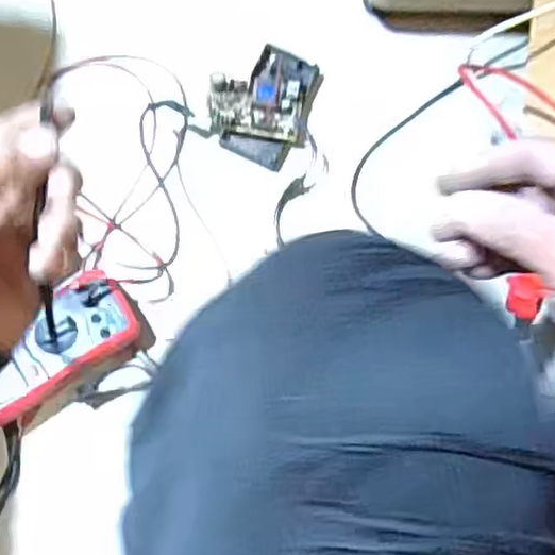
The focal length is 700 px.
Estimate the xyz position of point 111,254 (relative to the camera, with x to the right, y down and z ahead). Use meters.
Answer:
(-0.187, -0.026, 0.773)

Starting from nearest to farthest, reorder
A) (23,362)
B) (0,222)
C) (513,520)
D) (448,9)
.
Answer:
(513,520)
(0,222)
(23,362)
(448,9)

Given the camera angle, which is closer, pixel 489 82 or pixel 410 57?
pixel 489 82

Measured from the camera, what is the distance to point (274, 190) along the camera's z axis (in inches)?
31.99

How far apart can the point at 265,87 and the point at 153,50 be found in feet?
0.484

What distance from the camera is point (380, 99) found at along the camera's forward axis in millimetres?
806

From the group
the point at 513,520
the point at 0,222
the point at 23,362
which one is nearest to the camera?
the point at 513,520

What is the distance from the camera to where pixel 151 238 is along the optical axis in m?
0.790

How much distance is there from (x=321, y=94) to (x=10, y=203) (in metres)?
0.550

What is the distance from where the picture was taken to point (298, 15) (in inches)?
32.12

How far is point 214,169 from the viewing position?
80.6 cm

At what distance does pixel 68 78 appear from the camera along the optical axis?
79.3 cm

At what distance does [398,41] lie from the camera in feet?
2.627

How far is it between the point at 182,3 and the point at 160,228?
0.874 ft

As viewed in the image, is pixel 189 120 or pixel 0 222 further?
pixel 189 120

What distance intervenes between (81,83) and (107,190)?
0.133 metres

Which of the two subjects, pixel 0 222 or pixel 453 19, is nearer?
pixel 0 222

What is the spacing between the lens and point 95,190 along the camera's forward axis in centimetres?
77.0

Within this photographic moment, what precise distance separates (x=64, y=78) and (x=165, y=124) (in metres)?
0.129

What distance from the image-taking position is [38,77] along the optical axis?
786 millimetres

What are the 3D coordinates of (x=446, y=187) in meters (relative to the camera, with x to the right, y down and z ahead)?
(0.083, -0.045, 0.354)

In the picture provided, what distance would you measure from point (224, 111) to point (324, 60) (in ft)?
0.443

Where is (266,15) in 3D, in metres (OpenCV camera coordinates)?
(-0.014, -0.305, 0.816)
